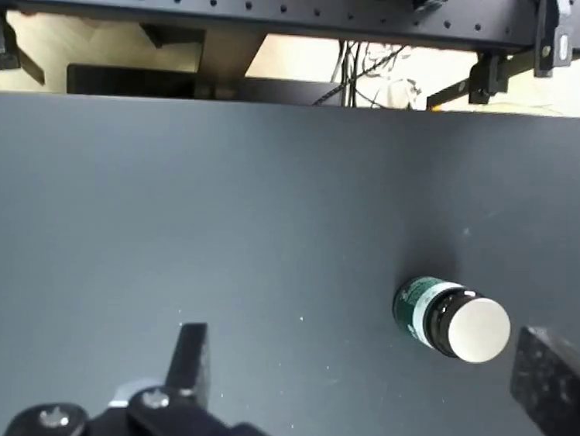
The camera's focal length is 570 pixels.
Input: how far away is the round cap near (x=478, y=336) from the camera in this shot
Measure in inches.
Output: Around 18.9 in.
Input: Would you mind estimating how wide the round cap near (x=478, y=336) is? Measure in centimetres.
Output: Around 5.5 cm.
